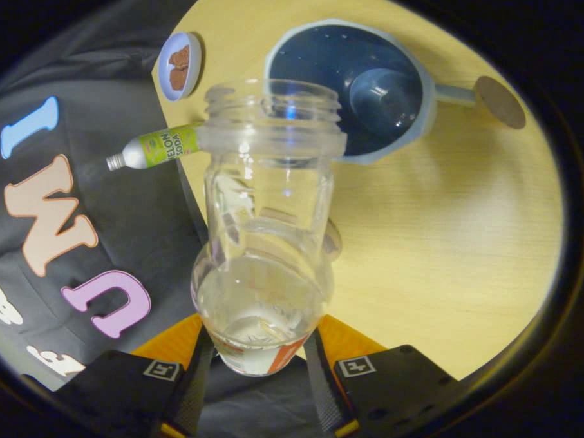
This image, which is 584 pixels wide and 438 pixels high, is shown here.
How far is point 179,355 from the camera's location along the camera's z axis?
2.71 inches

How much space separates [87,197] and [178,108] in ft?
1.318

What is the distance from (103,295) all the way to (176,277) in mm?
281

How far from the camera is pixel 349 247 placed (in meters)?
0.261

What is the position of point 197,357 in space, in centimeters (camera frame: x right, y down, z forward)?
(-4.1, 7.5, 7.1)

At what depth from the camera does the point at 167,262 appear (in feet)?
1.957

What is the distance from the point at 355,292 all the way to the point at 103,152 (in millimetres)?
751

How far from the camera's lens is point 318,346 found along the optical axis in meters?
0.090

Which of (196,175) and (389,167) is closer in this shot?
(389,167)

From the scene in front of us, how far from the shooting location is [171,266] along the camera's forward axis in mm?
607

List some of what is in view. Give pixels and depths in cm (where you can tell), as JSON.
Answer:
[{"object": "blue cup", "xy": [358, 85], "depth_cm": 13.7}, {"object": "small pale blue dish", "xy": [179, 65]}, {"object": "small green-labelled soda bottle", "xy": [155, 149], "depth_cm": 26.1}, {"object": "clear plastic bottle", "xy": [264, 234]}, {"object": "wooden table", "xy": [454, 247]}, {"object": "brown round coaster", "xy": [499, 102]}]

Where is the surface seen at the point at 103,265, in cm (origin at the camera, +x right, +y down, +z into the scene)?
(-57.5, 16.1, 44.0)

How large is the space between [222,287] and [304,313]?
3.8cm

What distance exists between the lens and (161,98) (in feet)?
1.338

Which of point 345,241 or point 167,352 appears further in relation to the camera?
point 345,241

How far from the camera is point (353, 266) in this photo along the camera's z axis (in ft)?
0.882

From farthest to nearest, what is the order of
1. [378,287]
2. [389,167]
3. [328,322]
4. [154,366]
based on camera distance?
[378,287]
[389,167]
[328,322]
[154,366]

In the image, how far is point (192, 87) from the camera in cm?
27.6
